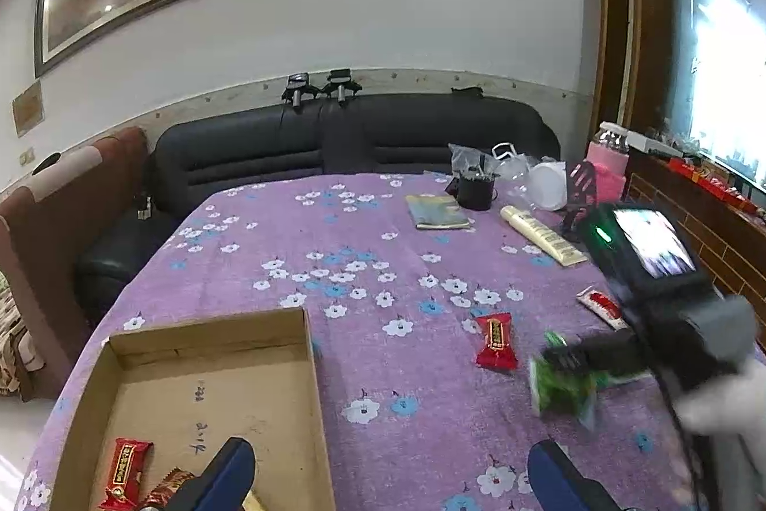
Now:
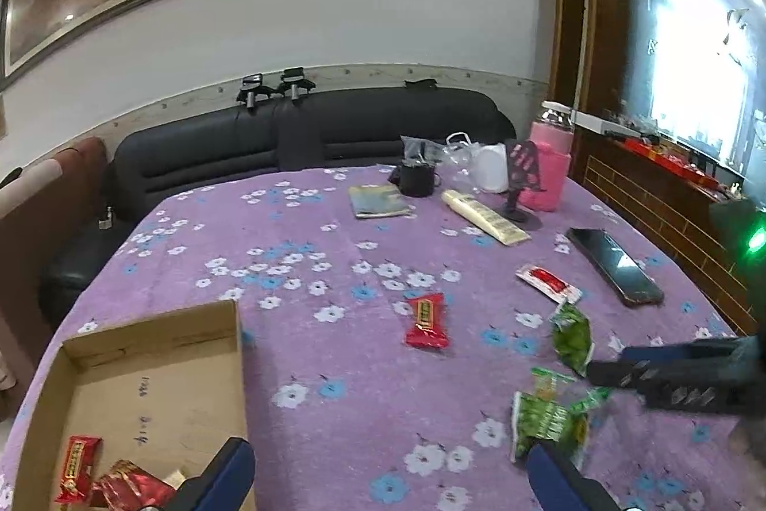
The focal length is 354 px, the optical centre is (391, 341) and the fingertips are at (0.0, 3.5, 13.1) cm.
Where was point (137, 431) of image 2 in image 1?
[193, 438]
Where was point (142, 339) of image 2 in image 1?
[197, 341]
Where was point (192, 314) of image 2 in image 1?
[255, 319]
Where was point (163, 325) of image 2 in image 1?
[221, 328]
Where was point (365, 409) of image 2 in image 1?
[437, 428]
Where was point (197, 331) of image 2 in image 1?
[257, 337]
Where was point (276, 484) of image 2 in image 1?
[347, 501]
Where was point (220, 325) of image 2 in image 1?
[282, 331]
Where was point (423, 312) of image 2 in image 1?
[494, 332]
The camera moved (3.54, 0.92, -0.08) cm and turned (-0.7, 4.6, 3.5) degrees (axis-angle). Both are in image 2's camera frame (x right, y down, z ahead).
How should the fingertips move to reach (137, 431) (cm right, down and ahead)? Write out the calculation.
Same point in image 1: (193, 438)
Lens distortion: too large to triangulate
Depth by eye ~ 21.4 cm
Right of the camera ~ -19.6 cm
Down from the camera ~ 6.9 cm
From the fingertips = (right, down, depth) - fingertips = (-19.6, 6.9, 21.4) - (0.0, 3.5, 13.1) = (-19.6, 3.4, 8.3) cm
Would closing now pinch that exact spot? no
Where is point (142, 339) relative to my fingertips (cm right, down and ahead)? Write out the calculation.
Same point in image 1: (197, 341)
Lens distortion: too large to triangulate
Depth by eye ~ 26.3 cm
Right of the camera ~ -22.6 cm
Down from the camera ~ -0.2 cm
From the fingertips = (right, down, depth) - fingertips = (-22.6, -0.2, 26.3) - (0.0, 3.5, 13.1) = (-22.6, -3.7, 13.2) cm
Would closing now pinch that exact spot? no
